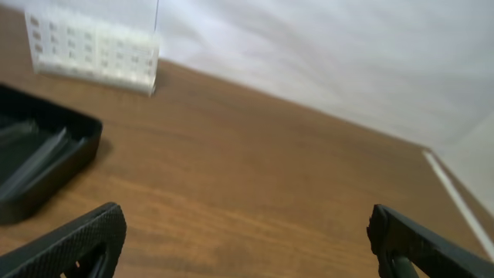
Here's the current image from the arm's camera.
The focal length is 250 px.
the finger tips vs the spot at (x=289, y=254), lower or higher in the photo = higher
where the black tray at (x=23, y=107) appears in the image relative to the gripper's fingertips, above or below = above
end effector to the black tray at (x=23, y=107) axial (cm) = 20.8
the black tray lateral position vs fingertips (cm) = left by 27.3
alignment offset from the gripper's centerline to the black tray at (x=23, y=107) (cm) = left by 27.3, down by 3.4
